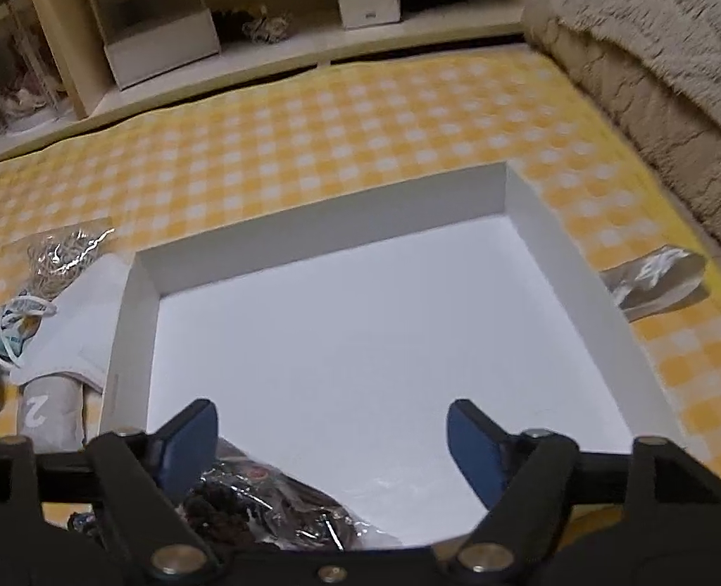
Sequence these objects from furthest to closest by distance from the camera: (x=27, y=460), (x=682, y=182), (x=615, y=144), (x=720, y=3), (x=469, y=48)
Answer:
1. (x=469, y=48)
2. (x=615, y=144)
3. (x=682, y=182)
4. (x=720, y=3)
5. (x=27, y=460)

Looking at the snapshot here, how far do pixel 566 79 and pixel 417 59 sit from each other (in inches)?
8.06

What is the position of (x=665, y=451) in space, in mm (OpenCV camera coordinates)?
(56, 29, 81)

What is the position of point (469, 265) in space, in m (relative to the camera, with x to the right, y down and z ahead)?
(0.083, -0.020, 0.396)

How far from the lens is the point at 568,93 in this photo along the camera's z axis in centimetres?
55.4

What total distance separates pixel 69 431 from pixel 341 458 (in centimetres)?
20.2

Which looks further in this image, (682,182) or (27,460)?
(682,182)

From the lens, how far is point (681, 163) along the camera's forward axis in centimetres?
41.1

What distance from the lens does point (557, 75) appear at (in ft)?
1.905

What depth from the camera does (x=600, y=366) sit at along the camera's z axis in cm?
31.1

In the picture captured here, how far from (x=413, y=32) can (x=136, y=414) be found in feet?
2.012

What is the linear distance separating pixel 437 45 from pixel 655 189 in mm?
401

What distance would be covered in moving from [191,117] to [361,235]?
1.131 feet

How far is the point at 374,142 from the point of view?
530mm

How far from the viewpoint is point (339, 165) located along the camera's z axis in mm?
512

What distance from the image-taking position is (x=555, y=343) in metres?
0.335

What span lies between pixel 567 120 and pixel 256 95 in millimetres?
385

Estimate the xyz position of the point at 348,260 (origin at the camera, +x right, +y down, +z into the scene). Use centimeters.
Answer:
(-1.0, -2.6, 41.9)

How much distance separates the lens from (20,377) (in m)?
0.363

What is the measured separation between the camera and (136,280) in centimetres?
39.0

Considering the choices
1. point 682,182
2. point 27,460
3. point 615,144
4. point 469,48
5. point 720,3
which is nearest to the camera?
point 27,460

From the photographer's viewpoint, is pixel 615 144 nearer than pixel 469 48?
Yes

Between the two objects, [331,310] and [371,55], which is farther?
[371,55]
